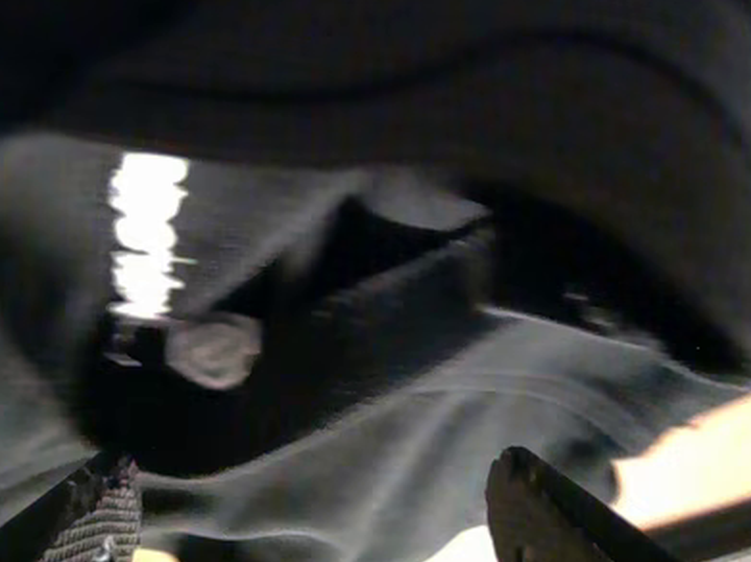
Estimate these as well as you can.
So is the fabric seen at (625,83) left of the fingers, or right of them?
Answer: right
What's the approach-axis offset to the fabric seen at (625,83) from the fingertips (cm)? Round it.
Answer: 3
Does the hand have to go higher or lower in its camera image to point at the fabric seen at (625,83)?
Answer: up
